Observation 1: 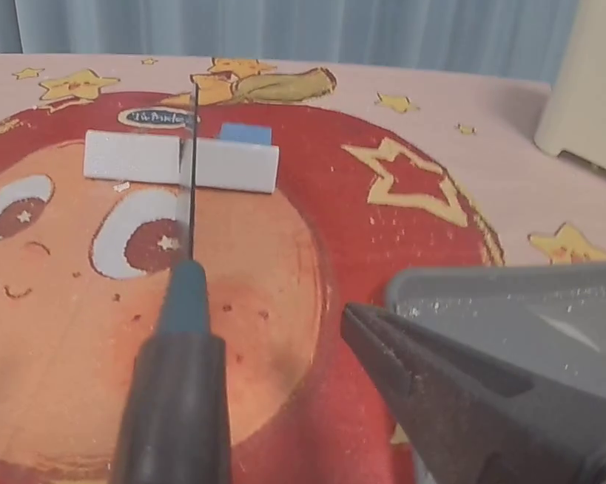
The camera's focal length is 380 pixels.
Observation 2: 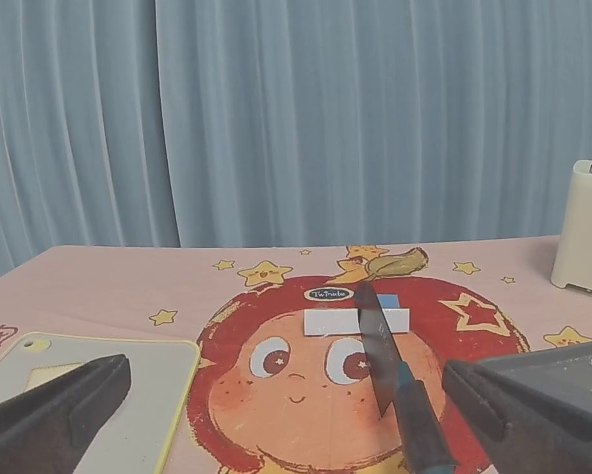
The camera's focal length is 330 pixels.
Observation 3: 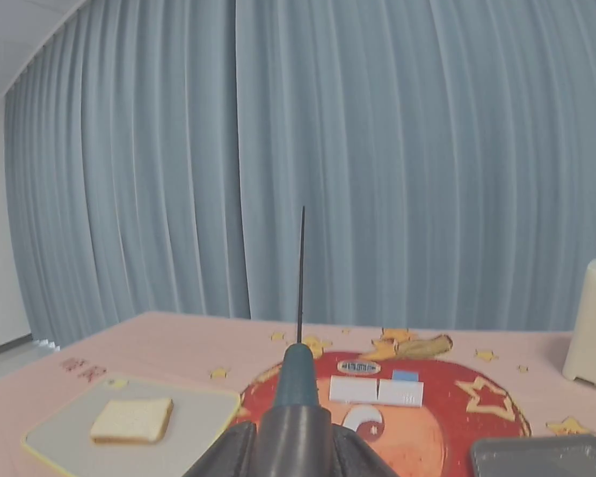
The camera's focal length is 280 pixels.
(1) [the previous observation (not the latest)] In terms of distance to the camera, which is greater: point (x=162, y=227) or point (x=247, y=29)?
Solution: Point (x=162, y=227), it's more distant.
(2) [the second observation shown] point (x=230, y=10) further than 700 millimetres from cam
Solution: Yes.
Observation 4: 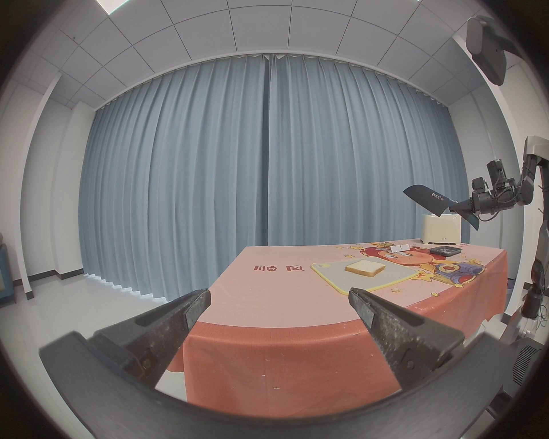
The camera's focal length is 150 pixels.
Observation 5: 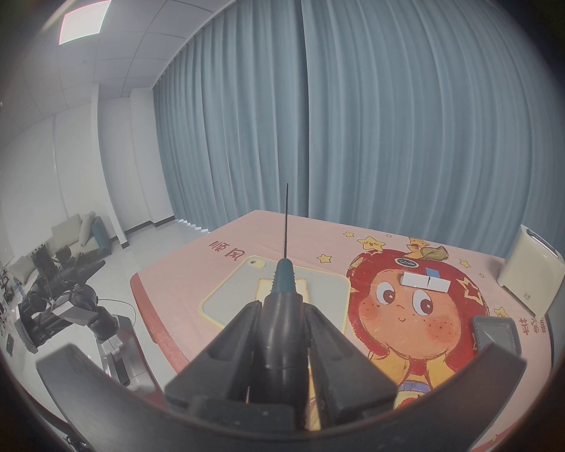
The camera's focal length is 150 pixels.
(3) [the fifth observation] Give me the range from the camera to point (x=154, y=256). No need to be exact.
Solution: 1720 millimetres or so.
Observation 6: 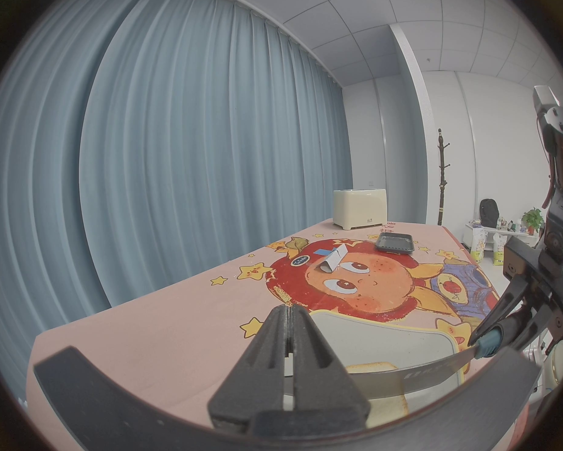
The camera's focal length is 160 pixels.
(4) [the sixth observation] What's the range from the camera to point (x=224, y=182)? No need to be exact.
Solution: 906 millimetres.
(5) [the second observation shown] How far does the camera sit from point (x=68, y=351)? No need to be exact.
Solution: Roughly 341 millimetres from the viewpoint.
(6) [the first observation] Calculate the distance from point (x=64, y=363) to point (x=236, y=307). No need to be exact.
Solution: Best guess: 73 millimetres.
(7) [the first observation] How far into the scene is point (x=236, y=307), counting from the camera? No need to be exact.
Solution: Somewhere near 168 millimetres.
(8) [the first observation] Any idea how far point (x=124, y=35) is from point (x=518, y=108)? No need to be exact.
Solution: I'd say 856 millimetres.
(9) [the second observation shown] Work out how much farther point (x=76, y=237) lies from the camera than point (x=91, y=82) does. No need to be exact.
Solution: Point (x=76, y=237) is 288 millimetres farther back.
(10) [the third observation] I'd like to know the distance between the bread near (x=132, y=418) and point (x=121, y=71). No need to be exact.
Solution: About 1839 millimetres, straight-line.
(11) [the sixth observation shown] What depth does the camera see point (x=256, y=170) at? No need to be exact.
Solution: Point (x=256, y=170) sits about 1061 millimetres away.
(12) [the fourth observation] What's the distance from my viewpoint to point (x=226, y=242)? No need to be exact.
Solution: 1223 millimetres.
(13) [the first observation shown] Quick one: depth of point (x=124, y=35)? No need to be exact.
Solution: Its depth is about 782 millimetres.
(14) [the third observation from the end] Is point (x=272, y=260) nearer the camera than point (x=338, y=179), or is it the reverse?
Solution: Point (x=272, y=260) is the nearer one.
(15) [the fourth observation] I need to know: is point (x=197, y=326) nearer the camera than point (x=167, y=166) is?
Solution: Yes.
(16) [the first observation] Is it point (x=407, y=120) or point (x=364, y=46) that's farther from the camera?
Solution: I think point (x=364, y=46).
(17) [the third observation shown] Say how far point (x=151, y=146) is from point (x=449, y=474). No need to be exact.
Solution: Around 1607 millimetres, point to point.
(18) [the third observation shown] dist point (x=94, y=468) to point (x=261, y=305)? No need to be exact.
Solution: My estimate is 954 millimetres.
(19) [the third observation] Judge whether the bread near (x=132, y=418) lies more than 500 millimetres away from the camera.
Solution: No.
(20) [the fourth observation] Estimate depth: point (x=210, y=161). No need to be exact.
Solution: The depth is 1198 millimetres.
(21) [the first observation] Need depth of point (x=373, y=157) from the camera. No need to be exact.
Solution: 274 millimetres from the camera.
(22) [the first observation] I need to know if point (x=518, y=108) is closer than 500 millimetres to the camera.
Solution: Yes.
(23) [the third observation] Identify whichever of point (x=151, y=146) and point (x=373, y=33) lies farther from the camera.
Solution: Point (x=151, y=146) is more distant.
